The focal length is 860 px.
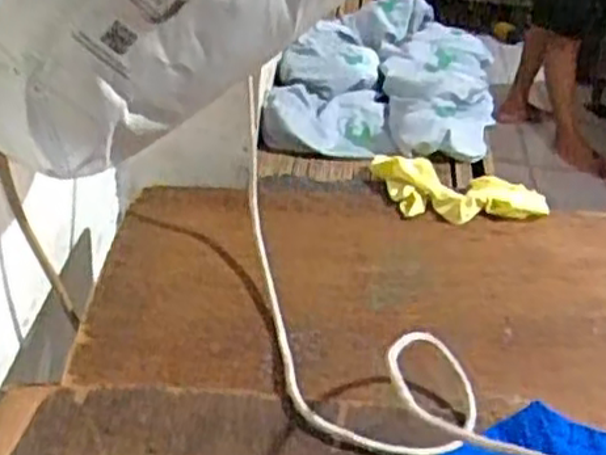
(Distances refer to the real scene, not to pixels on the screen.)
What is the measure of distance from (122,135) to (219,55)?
8.8 centimetres

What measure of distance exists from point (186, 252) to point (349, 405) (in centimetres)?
26.1

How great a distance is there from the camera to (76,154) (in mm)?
595

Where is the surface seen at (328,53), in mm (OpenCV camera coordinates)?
(37, -249, 1219)

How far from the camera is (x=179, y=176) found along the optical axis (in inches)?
42.84

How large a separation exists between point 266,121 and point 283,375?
0.41 meters

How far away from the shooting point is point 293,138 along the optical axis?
1063mm

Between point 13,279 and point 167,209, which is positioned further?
point 167,209

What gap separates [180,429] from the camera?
26.81 inches

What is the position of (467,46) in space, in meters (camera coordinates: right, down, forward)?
(0.270, -0.298, 1.391)

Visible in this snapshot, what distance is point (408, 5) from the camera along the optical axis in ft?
4.44

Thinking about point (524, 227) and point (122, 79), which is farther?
point (524, 227)

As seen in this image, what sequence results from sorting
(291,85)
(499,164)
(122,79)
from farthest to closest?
(499,164), (291,85), (122,79)

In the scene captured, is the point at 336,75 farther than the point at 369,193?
Yes

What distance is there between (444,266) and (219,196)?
0.26 metres

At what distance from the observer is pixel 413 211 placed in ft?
3.13

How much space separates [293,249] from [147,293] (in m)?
0.15

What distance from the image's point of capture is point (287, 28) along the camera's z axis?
603 mm

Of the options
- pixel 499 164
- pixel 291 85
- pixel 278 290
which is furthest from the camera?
pixel 499 164

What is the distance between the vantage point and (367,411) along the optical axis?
2.311ft

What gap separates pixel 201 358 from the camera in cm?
75.2

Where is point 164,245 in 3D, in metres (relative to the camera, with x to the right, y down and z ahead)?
(-0.139, 0.018, 0.882)

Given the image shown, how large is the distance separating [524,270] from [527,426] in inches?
8.81
